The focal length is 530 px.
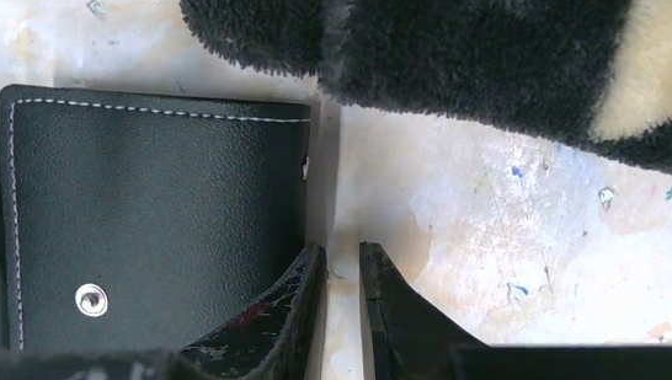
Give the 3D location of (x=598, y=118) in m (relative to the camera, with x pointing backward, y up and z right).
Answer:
(-0.089, 0.012, 0.045)

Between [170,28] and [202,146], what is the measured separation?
39 mm

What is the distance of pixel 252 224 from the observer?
135 mm

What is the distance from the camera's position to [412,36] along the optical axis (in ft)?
0.259

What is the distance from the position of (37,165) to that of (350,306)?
90mm

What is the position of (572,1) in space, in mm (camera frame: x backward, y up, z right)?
(-76, 28, 35)

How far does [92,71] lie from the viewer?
14.9 centimetres

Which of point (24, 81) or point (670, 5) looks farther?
point (24, 81)

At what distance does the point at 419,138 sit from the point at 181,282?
2.85 inches

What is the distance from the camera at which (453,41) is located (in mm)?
81

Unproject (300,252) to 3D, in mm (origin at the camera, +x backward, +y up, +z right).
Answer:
(-136, -16, -9)

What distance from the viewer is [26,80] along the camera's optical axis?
0.151m

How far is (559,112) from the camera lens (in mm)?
90

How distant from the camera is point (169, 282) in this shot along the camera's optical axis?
0.445 feet

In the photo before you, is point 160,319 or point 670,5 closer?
point 670,5

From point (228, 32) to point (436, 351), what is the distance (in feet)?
0.199

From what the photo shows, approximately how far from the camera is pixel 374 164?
0.483 ft

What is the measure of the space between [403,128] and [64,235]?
0.091 meters

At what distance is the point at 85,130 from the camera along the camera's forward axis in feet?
0.426

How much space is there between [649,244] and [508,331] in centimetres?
4.6
